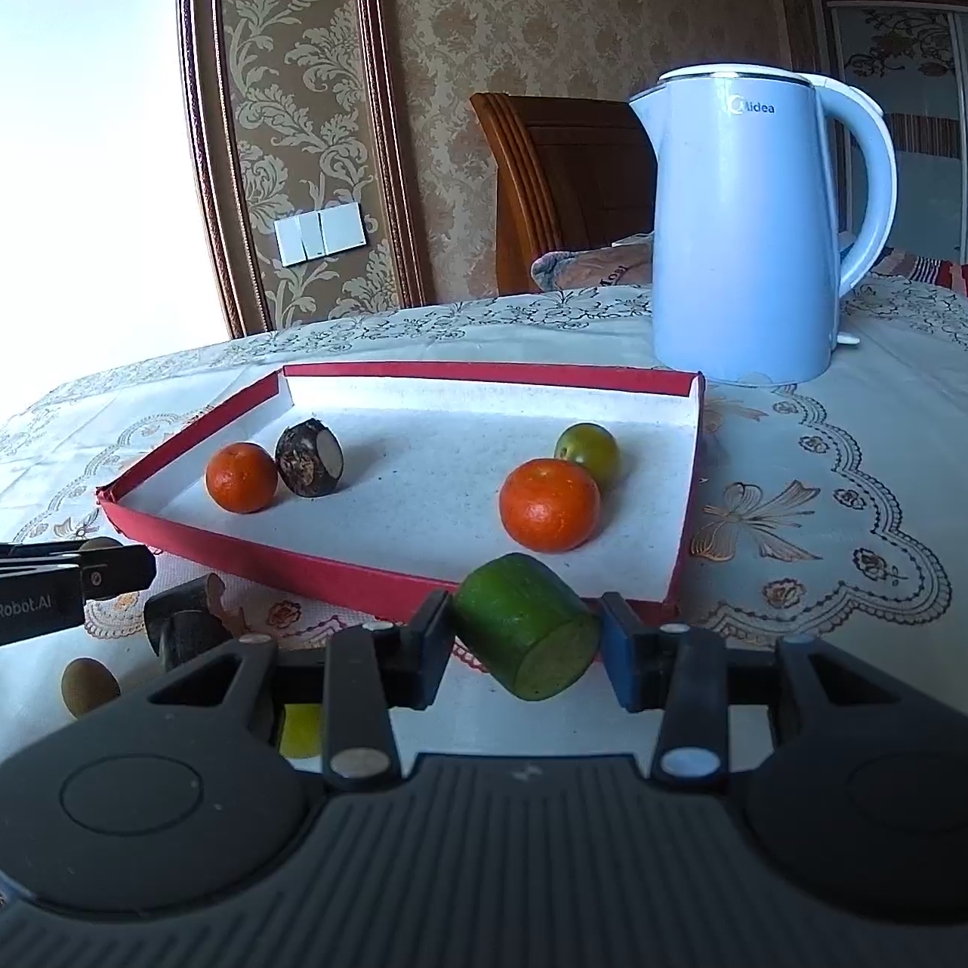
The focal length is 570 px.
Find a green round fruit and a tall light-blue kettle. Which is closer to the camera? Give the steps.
Green round fruit: at (586, 445), depth ≈ 26.3 cm
Tall light-blue kettle: at (750, 274), depth ≈ 35.5 cm
Comparison: 26.3 < 35.5
Closer: green round fruit
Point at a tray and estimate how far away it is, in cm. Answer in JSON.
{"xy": [430, 438], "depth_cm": 34.9}
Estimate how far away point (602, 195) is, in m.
1.304
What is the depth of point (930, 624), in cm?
17.4
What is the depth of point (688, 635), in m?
0.092
